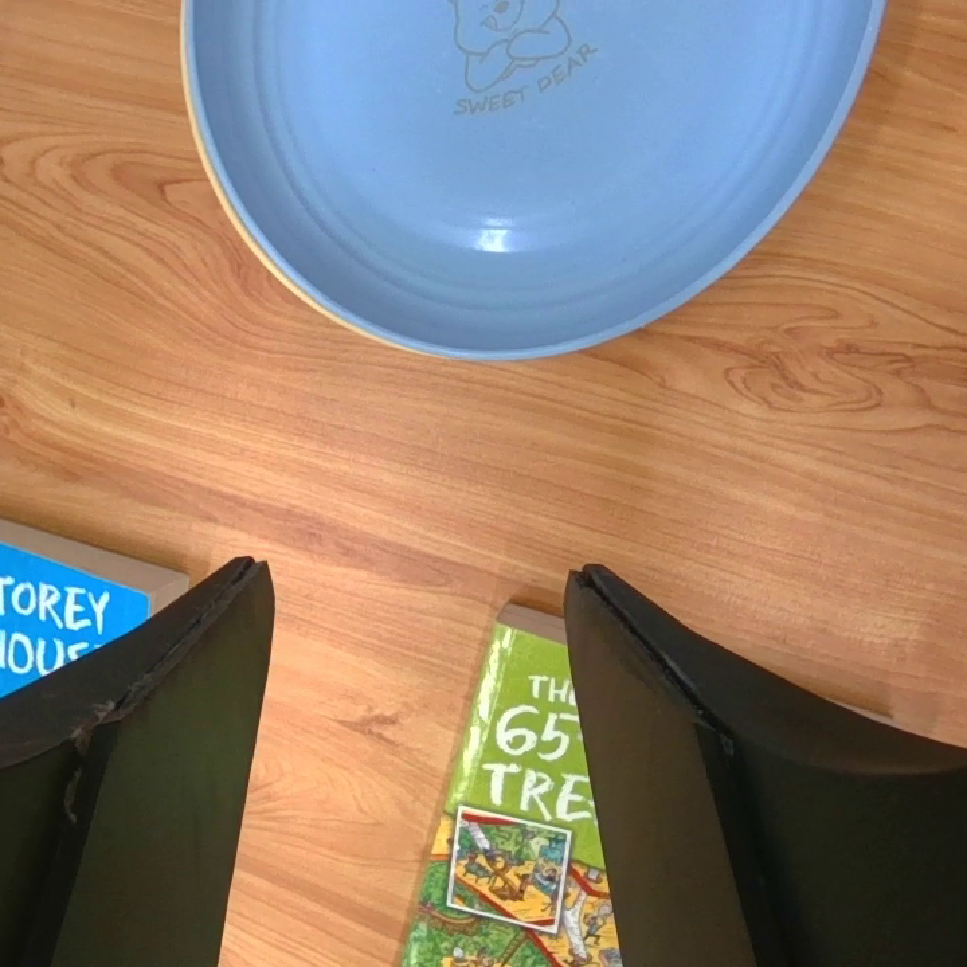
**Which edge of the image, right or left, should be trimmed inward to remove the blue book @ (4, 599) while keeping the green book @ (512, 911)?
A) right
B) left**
B

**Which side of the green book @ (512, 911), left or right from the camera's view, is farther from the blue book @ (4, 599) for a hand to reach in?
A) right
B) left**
A

